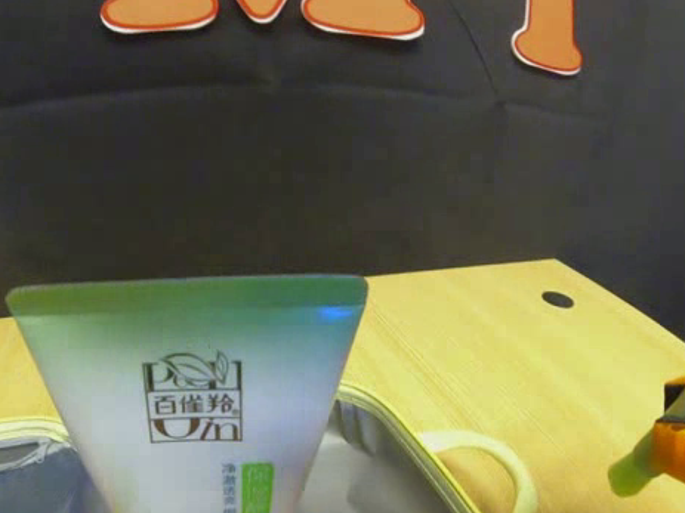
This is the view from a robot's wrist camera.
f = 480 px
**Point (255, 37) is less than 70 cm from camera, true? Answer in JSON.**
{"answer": true}

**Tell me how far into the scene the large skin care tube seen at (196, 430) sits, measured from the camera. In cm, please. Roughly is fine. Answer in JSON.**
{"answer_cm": 7}

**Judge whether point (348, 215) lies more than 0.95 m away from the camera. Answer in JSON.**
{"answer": false}

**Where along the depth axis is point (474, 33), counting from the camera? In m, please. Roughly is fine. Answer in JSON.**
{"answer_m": 0.56}

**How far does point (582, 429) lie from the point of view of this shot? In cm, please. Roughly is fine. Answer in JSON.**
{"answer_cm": 43}

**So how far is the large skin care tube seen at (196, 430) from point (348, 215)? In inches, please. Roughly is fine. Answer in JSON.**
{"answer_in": 23}

